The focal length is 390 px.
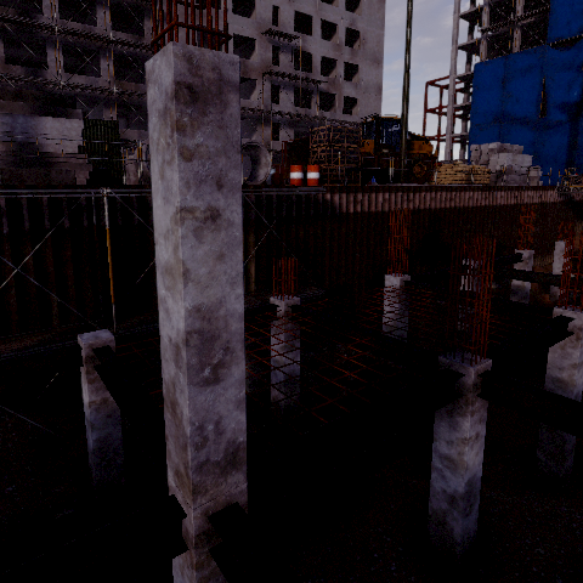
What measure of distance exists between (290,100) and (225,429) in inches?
1691

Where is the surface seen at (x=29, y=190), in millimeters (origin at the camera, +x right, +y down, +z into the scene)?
(-6217, -2405, 8495)

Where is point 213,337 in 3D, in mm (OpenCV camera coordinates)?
(-712, 394, 3461)

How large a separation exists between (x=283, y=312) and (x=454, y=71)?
58812 mm

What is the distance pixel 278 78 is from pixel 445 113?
107 ft

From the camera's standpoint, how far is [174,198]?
10.0 ft

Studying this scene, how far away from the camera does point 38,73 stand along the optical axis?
27.2 meters

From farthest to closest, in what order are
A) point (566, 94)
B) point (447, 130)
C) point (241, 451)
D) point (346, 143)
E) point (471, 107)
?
1. point (447, 130)
2. point (471, 107)
3. point (566, 94)
4. point (346, 143)
5. point (241, 451)

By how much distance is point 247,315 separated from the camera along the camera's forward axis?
10167 millimetres

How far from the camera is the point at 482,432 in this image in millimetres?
7433

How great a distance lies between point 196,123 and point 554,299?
26272 millimetres

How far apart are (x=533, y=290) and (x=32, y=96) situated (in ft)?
91.2

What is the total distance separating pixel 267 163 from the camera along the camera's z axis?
15.2 m

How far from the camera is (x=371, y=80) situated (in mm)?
50069

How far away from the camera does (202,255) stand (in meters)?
3.23

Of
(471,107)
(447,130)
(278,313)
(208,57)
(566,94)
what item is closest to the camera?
(208,57)

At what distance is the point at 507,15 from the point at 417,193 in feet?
163

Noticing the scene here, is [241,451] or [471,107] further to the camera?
[471,107]

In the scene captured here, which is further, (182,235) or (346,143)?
(346,143)

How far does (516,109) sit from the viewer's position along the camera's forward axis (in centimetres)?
4808

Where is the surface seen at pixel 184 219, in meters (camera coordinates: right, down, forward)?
(-0.88, -0.59, 3.06)

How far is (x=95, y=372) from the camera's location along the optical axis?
7.69m

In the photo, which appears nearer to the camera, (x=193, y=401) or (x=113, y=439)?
(x=193, y=401)
